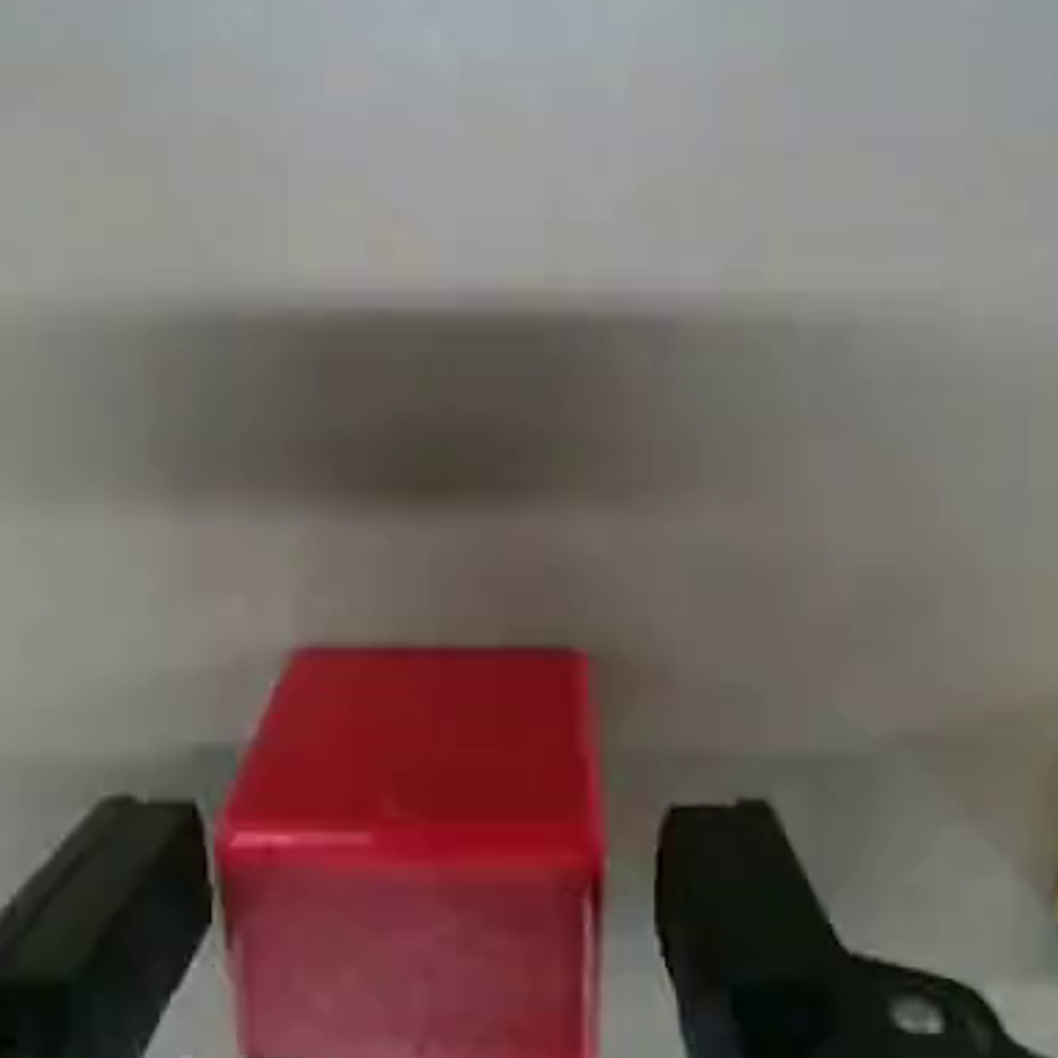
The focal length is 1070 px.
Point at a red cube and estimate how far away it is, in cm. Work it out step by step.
Position in the image: (410, 828)
Edge pixels: (221, 883), (600, 883)
Span in pixels = 600 - 221 = 379 px
Physical span: about 4.6 cm
Depth = focal length * physical span / span in pixels = 1070 * 4.6 / 379 = 13.0 cm
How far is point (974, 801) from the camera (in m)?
0.183
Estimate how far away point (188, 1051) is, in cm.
19.5
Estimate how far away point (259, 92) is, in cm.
14.6
